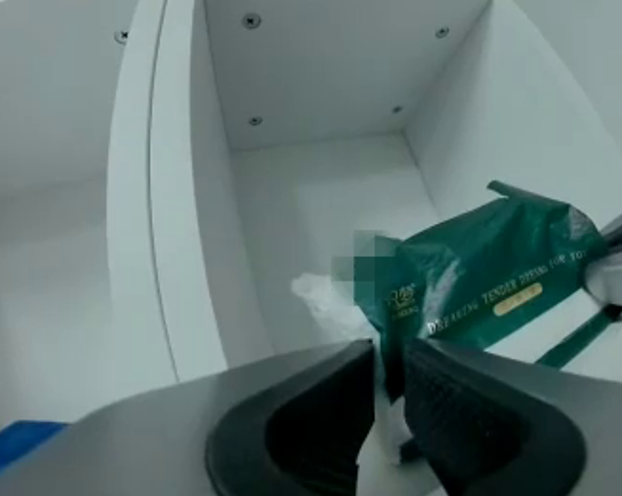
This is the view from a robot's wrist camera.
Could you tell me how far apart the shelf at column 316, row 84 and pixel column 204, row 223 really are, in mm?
232
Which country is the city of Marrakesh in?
Morocco
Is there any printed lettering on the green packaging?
Yes, there is lettering printed on it.
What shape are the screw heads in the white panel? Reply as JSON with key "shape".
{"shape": "round"}
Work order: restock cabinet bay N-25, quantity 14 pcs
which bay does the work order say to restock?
Bay N-25
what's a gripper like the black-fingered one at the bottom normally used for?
Grasping and holding objects
